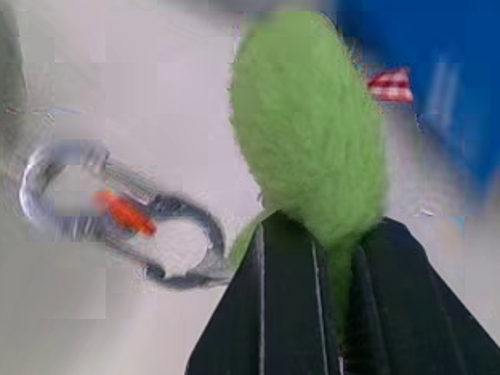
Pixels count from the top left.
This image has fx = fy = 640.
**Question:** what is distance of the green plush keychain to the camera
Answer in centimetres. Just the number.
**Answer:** 8.3

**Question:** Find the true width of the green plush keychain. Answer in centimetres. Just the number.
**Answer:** 1.9

